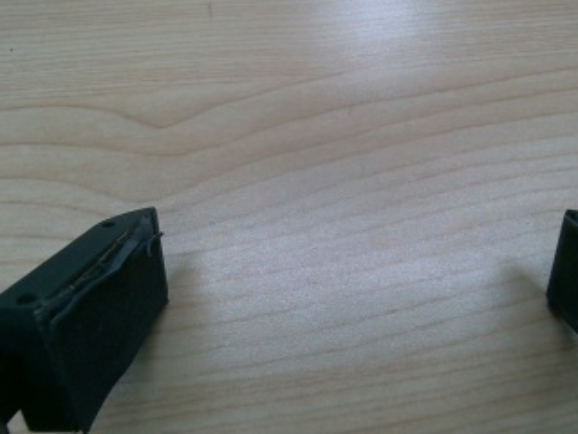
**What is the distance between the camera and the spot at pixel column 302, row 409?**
Looks like 0.116 meters.

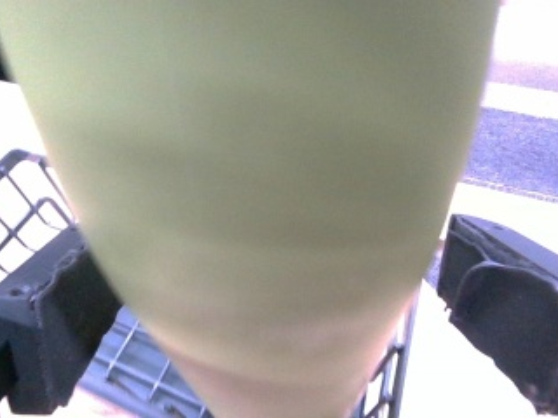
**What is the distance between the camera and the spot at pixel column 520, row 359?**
Looks like 0.072 meters.

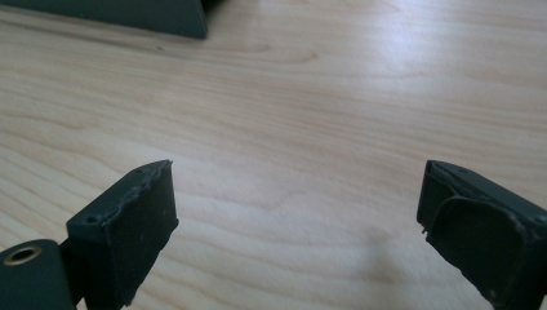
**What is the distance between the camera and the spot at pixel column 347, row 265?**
Looks like 0.119 meters.

